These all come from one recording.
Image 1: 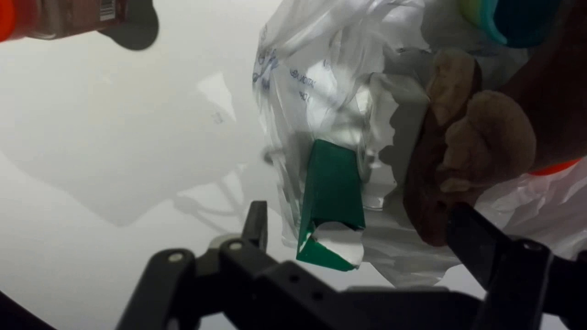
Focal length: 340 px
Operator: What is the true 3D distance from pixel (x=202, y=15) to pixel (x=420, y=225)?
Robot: 21.8 cm
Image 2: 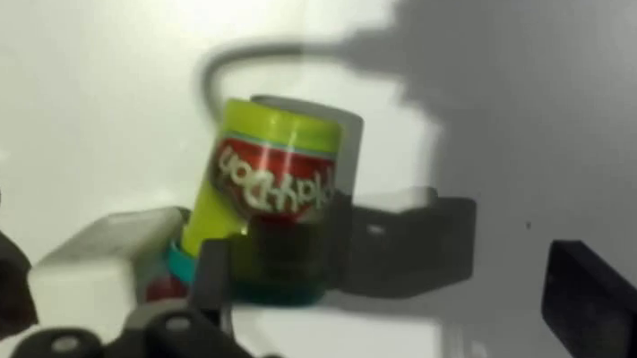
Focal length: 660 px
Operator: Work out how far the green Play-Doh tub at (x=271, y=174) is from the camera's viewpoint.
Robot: 18.3 cm
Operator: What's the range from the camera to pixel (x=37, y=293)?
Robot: 18.4 cm
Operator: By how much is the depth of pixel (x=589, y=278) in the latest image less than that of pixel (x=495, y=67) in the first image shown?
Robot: 9.1 cm
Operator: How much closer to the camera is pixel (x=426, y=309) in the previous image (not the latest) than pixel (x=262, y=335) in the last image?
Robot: 15.3 cm
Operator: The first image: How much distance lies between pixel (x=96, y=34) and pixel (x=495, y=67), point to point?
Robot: 30.1 cm
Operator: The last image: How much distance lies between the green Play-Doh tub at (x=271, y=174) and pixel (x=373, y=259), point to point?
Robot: 6.5 cm
